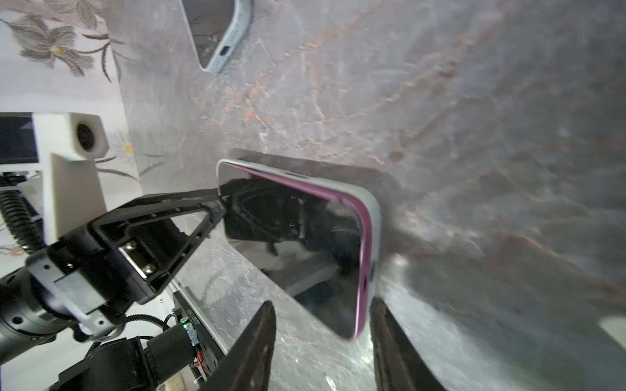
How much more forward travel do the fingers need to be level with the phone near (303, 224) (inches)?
around 1.5 inches
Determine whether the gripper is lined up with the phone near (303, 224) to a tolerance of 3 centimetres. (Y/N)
Y
